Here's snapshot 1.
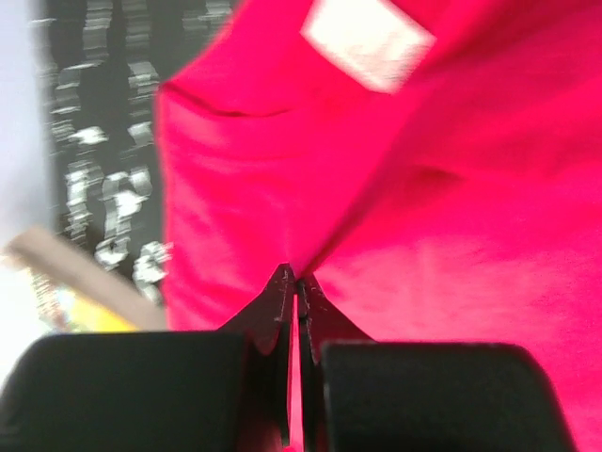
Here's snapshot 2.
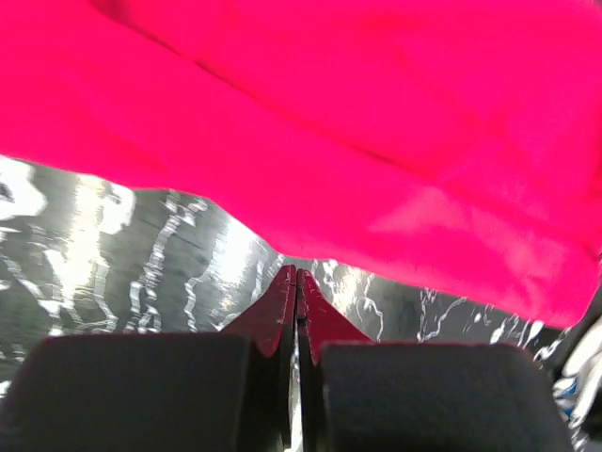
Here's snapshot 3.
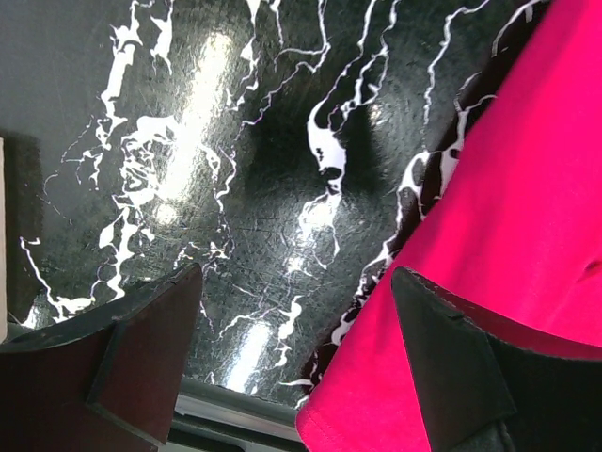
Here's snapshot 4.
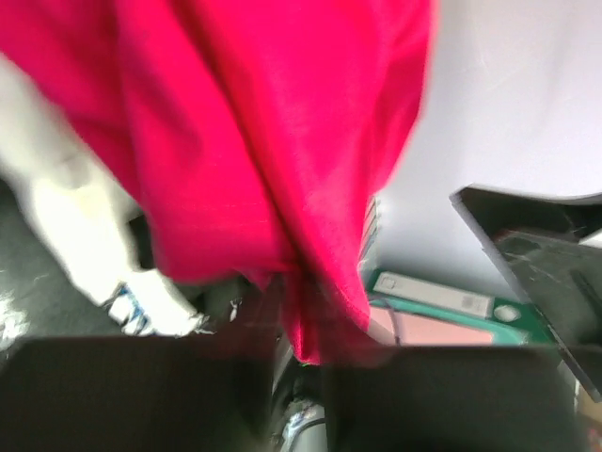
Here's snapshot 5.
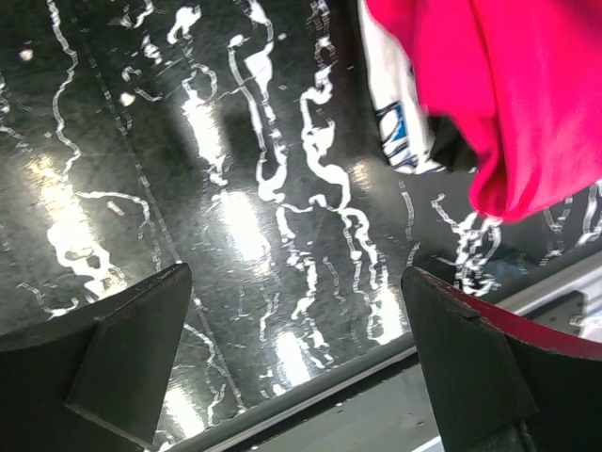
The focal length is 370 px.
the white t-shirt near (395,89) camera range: 246 mm
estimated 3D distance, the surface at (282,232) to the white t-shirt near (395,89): 125 mm
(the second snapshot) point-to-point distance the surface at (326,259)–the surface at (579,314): 264 mm
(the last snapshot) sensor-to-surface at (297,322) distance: 298 mm
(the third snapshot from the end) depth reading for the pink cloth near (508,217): 168 mm
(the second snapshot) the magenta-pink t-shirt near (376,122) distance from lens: 237 mm
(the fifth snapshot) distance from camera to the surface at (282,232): 267 mm
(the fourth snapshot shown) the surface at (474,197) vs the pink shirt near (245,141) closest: The pink shirt near (245,141)
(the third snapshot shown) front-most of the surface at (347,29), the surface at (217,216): The surface at (347,29)
